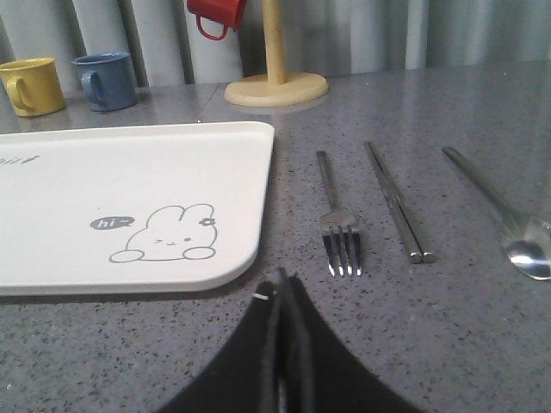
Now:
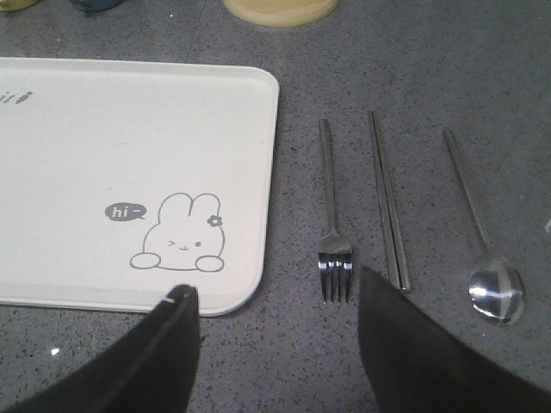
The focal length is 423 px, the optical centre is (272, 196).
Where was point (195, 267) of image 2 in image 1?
[182, 256]
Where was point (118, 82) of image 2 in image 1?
[122, 144]
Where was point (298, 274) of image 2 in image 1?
[300, 256]
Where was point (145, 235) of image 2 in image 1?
[130, 237]
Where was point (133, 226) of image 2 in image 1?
[119, 232]
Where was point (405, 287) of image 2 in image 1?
[427, 253]
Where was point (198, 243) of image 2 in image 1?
[187, 239]
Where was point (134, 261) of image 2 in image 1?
[114, 257]
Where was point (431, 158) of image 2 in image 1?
[435, 166]
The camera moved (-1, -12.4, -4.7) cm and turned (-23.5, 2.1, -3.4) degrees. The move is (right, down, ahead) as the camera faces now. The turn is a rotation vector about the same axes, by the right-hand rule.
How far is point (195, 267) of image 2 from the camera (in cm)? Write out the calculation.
In image 1: (182, 256)
Lens distortion: small
Without the rotation = (182, 256) rotated by (23.5, -2.1, 3.4) degrees = (164, 73)
Shift in y = 73 − 267 = -194 px
Pixels from centre = 73 − 196 = -123 px
Depth = (focal length × move down − pixels from centre × move ahead) ÷ shift = (423 × (-12.4) − (-123) × (-4.7)) ÷ (-194) = (-5245.2 − 578.1) ÷ (-194) = -5823.3 ÷ (-194) = 30.0 cm
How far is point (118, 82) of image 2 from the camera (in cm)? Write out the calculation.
In image 1: (122, 144)
Lens distortion: small
Without the rotation = (122, 144) rotated by (23.5, -2.1, 3.4) degrees = (88, -67)
Shift in y = -67 − 82 = -149 px
Pixels from centre = -67 − 196 = -263 px
Depth = (focal length × move down − pixels from centre × move ahead) ÷ shift = (423 × (-12.4) − (-263) × (-4.7)) ÷ (-149) = (-5245.2 − 1236.1) ÷ (-149) = -6481.3 ÷ (-149) = 43.5 cm
